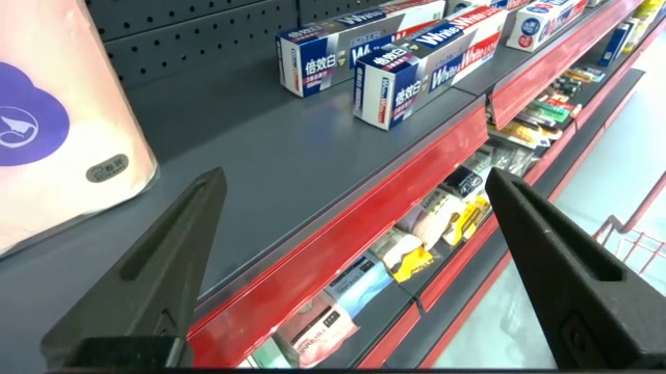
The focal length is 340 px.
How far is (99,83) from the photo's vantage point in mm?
214

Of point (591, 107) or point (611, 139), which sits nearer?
point (591, 107)

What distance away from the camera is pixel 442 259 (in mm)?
710

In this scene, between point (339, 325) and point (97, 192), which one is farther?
point (339, 325)

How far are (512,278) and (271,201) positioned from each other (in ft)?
3.961

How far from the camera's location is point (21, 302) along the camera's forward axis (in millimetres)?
204

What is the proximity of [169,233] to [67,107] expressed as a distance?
0.561 feet

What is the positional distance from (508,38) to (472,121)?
0.654 feet

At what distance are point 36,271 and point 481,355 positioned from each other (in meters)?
1.133

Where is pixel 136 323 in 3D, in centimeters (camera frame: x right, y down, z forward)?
(-3.9, 2.7, 6.9)

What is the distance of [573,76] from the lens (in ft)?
3.964

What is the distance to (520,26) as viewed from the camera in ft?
1.423

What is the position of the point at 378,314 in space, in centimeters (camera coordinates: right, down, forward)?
(8.5, 22.6, 62.3)

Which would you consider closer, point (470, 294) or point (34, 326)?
point (34, 326)

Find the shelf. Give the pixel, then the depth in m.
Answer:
(311, 178), 0.272 m

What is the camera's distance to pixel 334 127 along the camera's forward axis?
0.323 meters

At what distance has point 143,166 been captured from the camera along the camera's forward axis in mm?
266

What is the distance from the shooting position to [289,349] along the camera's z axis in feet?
1.759
